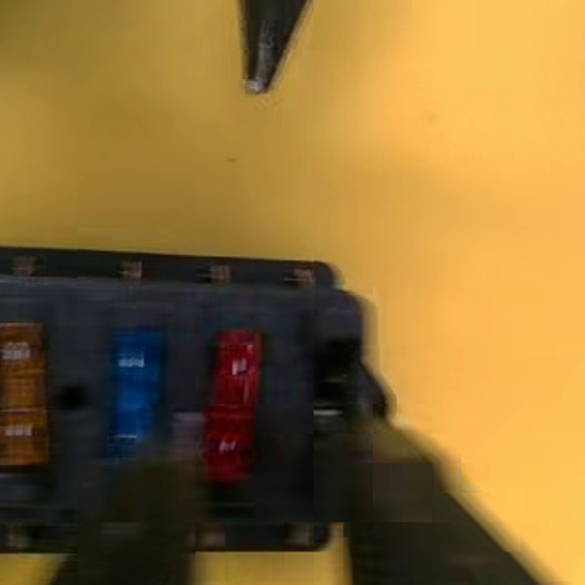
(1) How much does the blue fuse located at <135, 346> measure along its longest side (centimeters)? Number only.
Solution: 1.9
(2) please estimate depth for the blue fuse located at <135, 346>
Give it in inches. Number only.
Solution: 4.4
